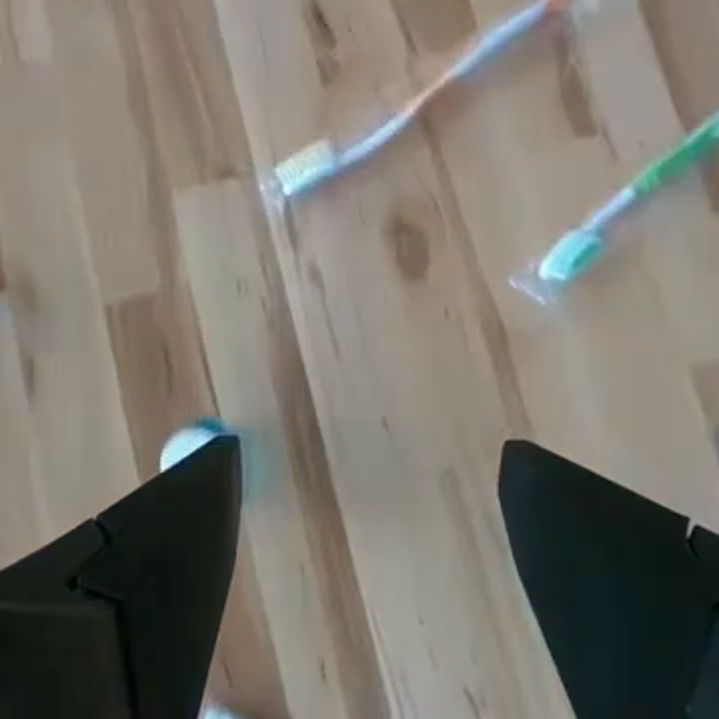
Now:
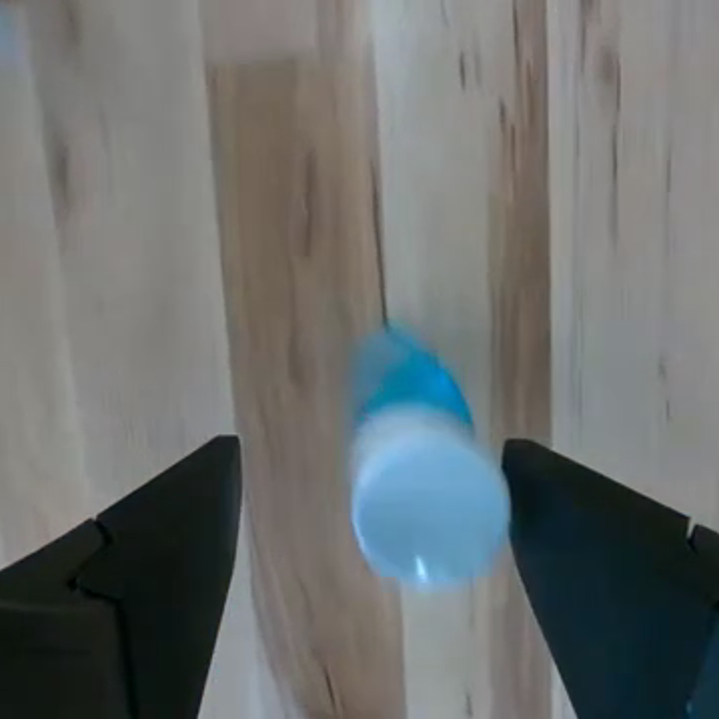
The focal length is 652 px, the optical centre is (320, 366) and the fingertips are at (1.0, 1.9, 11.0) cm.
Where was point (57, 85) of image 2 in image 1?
[25, 332]
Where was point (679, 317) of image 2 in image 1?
[388, 396]
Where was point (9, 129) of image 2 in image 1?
[0, 358]
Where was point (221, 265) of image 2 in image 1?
[123, 409]
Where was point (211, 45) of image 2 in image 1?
[105, 295]
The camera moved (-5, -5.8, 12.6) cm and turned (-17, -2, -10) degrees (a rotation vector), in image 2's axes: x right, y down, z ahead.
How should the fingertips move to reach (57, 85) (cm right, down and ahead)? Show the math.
In image 1: (25, 332)
Lens distortion: small
With the camera's turn undone = (25, 332) rotated by (17, 2, 10) degrees = (60, 78)
Shift in y = 78 - 85 = -7 px, too small to triangulate
Estimated depth ≈ 16.8 cm
Right of the camera = (x - centre x) · depth / focal length = (57 - 320) · 16.8 / 652 = -6.8 cm
Down from the camera = (y - centre y) · depth / focal length = (85 - 366) · 16.8 / 652 = -7.2 cm
From the fingertips = (right, down, depth) - fingertips = (-6.8, -7.2, 16.8) - (1.0, 1.9, 11.0) = (-7.8, -9.1, 5.8) cm
If I closed now, would that point be between the fingertips? no
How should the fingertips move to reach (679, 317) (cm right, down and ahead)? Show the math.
In image 1: (388, 396)
Lens distortion: small
With the camera's turn undone = (388, 396) rotated by (17, 2, 10) degrees = (424, 214)
Shift in x = 424 - 679 = -255 px
Pixels from centre = 424 - 320 = 104 px
Depth = (focal length · move right - pixels from centre · move ahead) / shift = (652 · (-5) - 104 · 12.6) / (-255) = (-3260 - 1310.4) / (-255) = -4570.4 / (-255) = 17.9 cm
Right of the camera ≈ 10.0 cm
Down from the camera ≈ -1.4 cm
From the fingertips = (right, down, depth) - fingertips = (10.0, -1.4, 17.9) - (1.0, 1.9, 11.0) = (9.0, -3.3, 6.9) cm
If I closed now, would that point be between the fingertips? no
